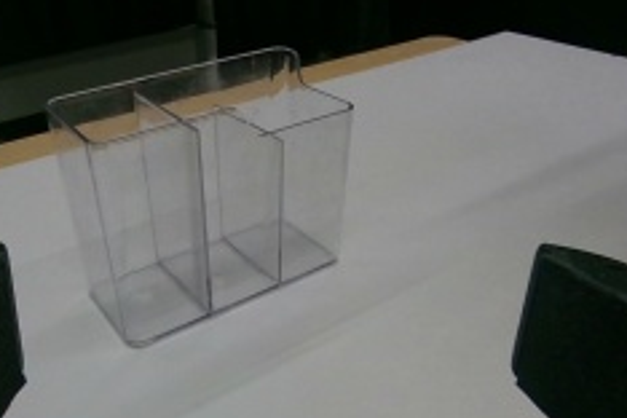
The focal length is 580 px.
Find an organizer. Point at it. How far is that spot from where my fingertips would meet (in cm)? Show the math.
Where the fingertips would meet: pixel (279, 308), depth ≈ 11.2 cm
Organizer: pixel (204, 146), depth ≈ 23.7 cm
Forward = object depth − fingertip depth = 23.7 − 11.2 = 12.5 cm
Right of the fingertips ≈ -1.9 cm
Down from the fingertips ≈ -6.4 cm
Distance = √(forward² + right² + down²) = √(12.5² + (-1.9)² + (-6.4)²) = 14.2 cm
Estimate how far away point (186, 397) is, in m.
0.251
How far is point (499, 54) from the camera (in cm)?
60.8
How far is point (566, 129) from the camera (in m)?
0.447
